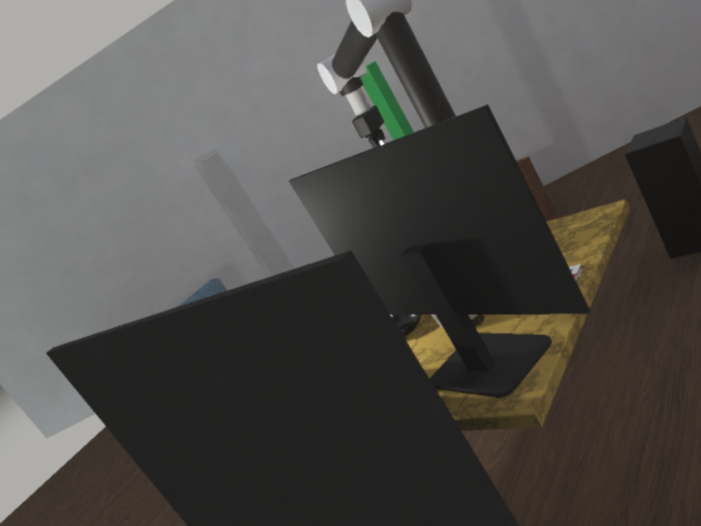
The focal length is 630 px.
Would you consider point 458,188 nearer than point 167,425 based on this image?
Yes

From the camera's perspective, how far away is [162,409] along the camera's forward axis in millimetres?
1231

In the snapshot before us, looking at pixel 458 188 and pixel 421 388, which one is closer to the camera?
pixel 421 388

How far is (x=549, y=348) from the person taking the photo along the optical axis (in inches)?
44.86

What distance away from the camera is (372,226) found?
3.937ft

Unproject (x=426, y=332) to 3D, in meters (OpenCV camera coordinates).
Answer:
(0.180, 0.164, 1.474)

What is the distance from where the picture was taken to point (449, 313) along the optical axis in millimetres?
1143

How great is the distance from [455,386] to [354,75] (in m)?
1.11

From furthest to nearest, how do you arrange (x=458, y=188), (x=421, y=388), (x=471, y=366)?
(x=471, y=366) > (x=458, y=188) > (x=421, y=388)

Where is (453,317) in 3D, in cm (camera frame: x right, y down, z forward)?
(18.8, 10.0, 114.2)

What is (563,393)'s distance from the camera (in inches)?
97.81

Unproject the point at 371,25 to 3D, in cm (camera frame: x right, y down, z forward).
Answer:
(4.7, -53.5, 141.7)

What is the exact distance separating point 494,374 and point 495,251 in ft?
0.88

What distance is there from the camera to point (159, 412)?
1243mm

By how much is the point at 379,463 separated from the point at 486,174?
0.46 m

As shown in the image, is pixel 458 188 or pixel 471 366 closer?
pixel 458 188

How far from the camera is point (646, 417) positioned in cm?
213.2

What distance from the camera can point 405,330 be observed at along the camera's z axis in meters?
1.48

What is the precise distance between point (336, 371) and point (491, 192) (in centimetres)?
34.7

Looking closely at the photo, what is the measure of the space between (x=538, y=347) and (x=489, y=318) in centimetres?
22.9

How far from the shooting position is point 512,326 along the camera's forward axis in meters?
1.28

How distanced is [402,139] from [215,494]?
32.98 inches

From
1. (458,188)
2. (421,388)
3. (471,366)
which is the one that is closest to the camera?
(421,388)
